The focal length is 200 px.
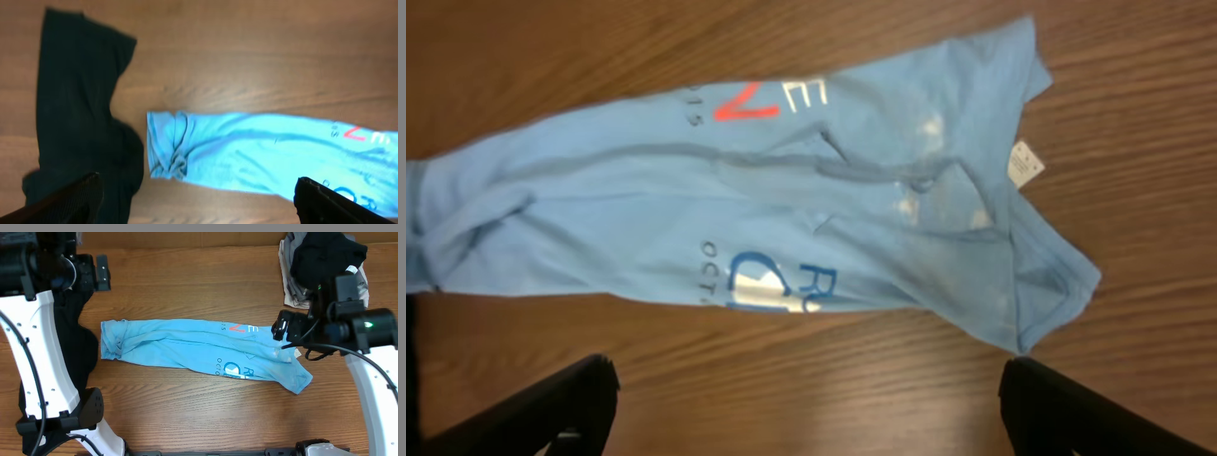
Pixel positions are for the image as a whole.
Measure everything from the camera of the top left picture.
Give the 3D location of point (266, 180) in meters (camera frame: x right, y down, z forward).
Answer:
(0.146, 0.147, 0.439)

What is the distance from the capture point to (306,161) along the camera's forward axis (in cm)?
45.6

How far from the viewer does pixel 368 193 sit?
1.467 ft

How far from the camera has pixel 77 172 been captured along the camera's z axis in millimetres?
407

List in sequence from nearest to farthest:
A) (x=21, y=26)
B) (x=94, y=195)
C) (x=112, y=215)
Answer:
(x=94, y=195)
(x=112, y=215)
(x=21, y=26)

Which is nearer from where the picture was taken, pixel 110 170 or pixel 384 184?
pixel 110 170

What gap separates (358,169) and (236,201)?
0.28 metres

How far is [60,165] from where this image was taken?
16.15 inches

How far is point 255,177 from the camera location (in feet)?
1.44

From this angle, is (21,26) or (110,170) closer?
(110,170)

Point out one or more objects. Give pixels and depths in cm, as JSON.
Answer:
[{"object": "black garment", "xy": [75, 112], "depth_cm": 42.4}]

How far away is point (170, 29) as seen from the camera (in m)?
0.47

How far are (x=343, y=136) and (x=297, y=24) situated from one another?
28.5 cm

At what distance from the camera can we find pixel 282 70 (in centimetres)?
47.4

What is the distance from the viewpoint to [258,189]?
43.5 cm

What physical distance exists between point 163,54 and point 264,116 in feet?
0.88

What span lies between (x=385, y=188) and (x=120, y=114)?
2.024 ft

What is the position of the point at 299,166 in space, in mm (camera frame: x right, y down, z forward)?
(225, 123, 453)
